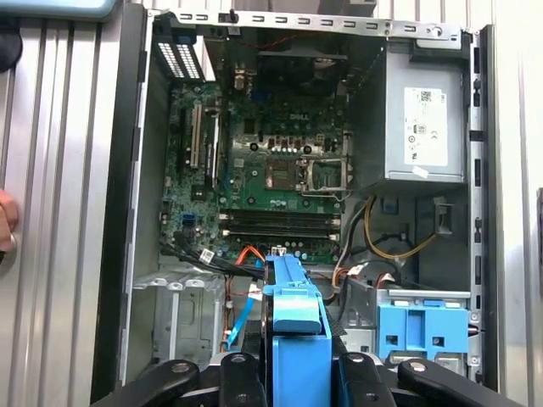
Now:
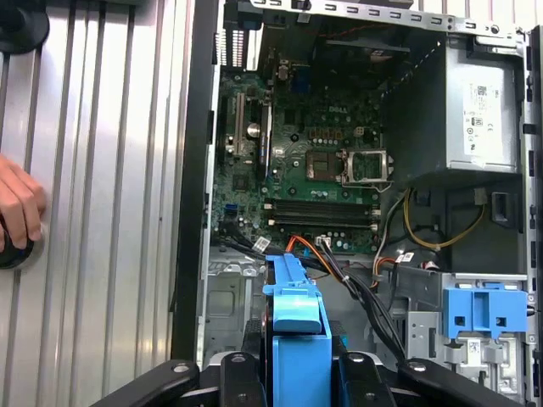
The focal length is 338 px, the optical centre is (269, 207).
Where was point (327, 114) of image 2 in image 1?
[287, 121]
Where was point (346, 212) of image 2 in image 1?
[305, 221]
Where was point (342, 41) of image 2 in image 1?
[274, 52]
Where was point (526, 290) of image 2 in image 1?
[469, 308]
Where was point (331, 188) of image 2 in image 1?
[291, 197]
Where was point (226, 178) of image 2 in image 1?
[184, 189]
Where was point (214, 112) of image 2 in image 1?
[141, 128]
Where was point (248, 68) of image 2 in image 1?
[207, 79]
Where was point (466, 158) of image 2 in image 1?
[406, 167]
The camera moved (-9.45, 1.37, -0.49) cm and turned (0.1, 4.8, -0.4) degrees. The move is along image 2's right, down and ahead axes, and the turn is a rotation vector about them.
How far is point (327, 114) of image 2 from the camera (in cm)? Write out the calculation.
In image 1: (287, 121)
Lens distortion: small
Without the rotation = (287, 121) rotated by (-0.1, -4.8, 0.4) degrees = (259, 122)
Parallax in x = 259 - 327 = -68 px
Pixels from centre = 259 - 269 = -10 px
Depth = (focal length * move right - pixels from centre * move ahead) / parallax = (338 * (-9.45) - (-10) * (-0.49)) / (-68) = (-3194.1 - 4.9) / (-68) = -3199 / (-68) = 47.0 cm
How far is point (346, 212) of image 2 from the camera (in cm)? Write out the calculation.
In image 1: (305, 221)
Lens distortion: small
Without the rotation = (305, 221) rotated by (-0.1, -4.8, 0.4) degrees = (276, 222)
Parallax in x = 276 - 346 = -70 px
Pixels from centre = 276 - 269 = 7 px
Depth = (focal length * move right - pixels from centre * move ahead) / parallax = (338 * (-9.45) - 7 * (-0.49)) / (-70) = (-3194.1 - (-3.43)) / (-70) = -3190.67 / (-70) = 45.6 cm
